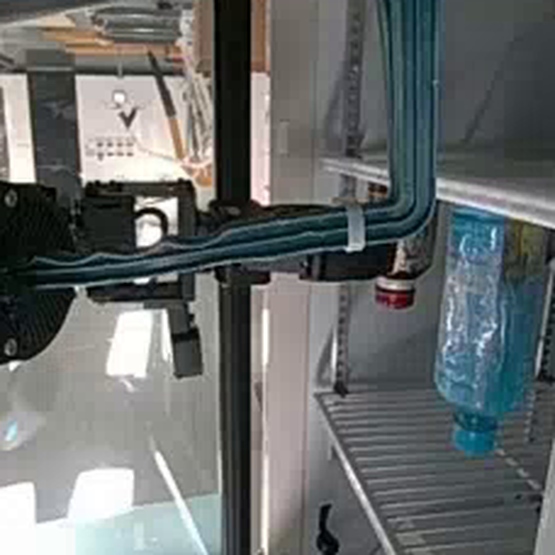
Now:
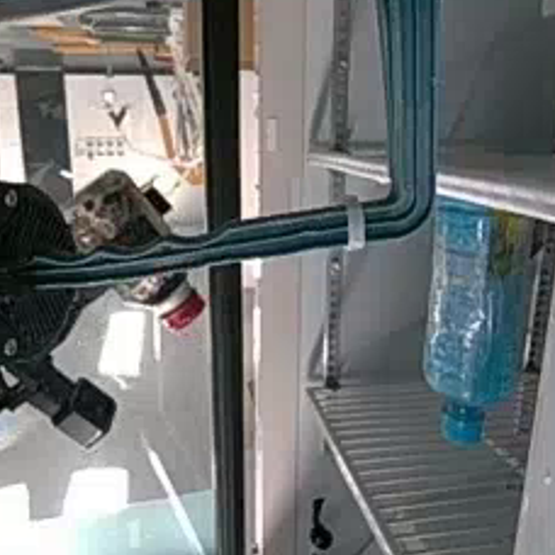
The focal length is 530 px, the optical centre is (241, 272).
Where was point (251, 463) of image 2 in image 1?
[258, 468]
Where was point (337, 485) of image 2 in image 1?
[344, 492]
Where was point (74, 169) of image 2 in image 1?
[83, 169]
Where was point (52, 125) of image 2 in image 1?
[60, 125]
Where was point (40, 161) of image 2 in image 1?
[49, 162]
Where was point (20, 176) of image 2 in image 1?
[30, 176]
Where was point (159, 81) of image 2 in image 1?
[169, 82]
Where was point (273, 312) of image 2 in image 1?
[282, 315]
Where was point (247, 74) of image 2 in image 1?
[258, 75]
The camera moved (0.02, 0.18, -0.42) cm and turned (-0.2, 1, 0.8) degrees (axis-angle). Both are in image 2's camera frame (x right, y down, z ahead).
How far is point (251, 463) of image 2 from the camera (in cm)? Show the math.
Match in image 1: (258, 468)
Lens distortion: small
With the camera's turn undone = (258, 468) rotated by (0.2, -1, -0.8) degrees = (251, 466)
Shift in y = 466 - 463 = 3 px, too small to triangulate
Estimated depth: about 70.4 cm
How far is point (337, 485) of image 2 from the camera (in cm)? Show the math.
Match in image 1: (344, 492)
Lens distortion: small
With the camera's turn undone = (344, 492) rotated by (0.2, -1, -0.8) degrees = (337, 488)
Shift in y = 488 - 485 = 3 px, too small to triangulate
Estimated depth: about 70.8 cm
